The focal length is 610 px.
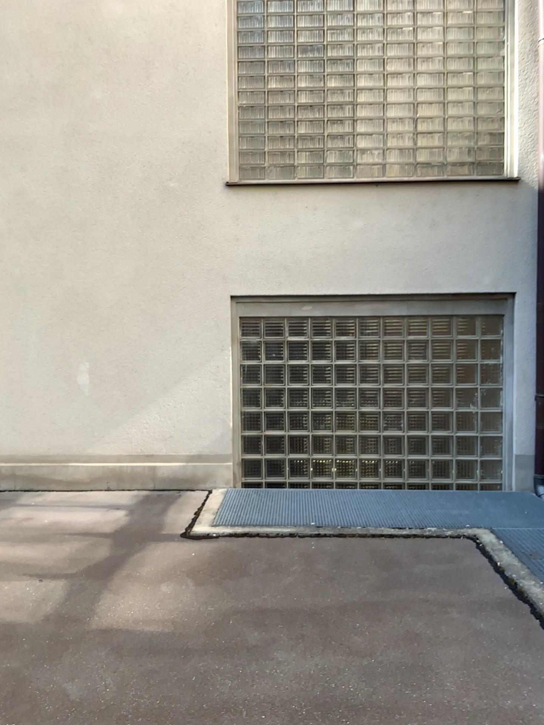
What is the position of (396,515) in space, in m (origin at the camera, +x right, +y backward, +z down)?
(0.91, -4.47, 1.14)

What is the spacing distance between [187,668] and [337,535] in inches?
70.0

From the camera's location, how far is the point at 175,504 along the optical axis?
15.8ft

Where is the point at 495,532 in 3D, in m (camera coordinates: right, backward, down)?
(1.49, -4.06, 1.15)

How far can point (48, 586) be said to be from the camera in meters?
3.31

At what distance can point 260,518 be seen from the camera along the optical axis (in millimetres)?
4453

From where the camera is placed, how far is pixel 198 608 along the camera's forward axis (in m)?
3.04

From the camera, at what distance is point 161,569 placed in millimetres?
3543

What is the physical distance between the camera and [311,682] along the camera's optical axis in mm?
2389

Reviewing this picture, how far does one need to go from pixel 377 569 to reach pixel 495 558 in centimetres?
74

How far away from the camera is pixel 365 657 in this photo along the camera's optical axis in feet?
8.41

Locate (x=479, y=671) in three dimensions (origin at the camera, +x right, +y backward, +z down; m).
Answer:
(0.83, -2.45, 1.25)

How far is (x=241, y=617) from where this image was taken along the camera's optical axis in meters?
2.94

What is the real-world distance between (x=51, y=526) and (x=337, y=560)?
6.69 ft

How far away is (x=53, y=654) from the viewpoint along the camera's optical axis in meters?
2.63
